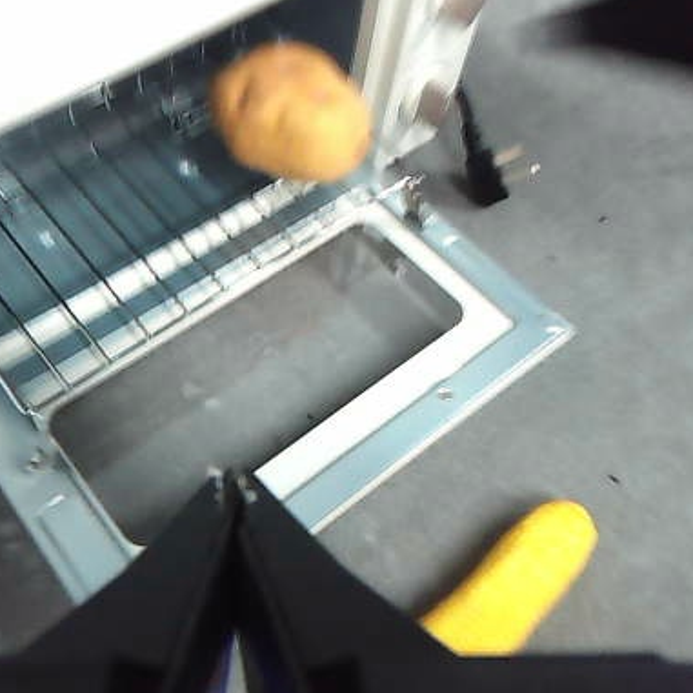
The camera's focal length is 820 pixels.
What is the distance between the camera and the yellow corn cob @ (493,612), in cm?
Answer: Roughly 37.7cm from the viewpoint.
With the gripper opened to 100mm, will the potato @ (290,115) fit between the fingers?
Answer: yes
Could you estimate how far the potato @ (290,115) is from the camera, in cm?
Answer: The depth is 39.4cm.
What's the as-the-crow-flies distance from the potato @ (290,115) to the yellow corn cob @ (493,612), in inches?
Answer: Just about 9.8in.
